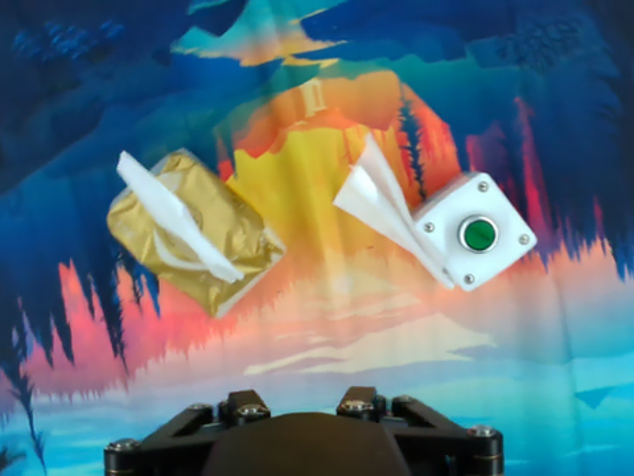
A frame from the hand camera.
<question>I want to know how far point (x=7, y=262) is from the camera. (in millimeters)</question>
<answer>562 mm</answer>
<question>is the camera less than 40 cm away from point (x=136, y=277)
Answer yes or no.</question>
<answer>No</answer>
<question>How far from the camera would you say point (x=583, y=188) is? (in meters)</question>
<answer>0.537 m</answer>
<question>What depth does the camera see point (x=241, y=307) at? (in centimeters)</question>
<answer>56.1 cm</answer>
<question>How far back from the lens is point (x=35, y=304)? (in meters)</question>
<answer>0.567 m</answer>
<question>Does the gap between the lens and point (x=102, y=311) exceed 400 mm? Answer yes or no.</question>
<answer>Yes</answer>
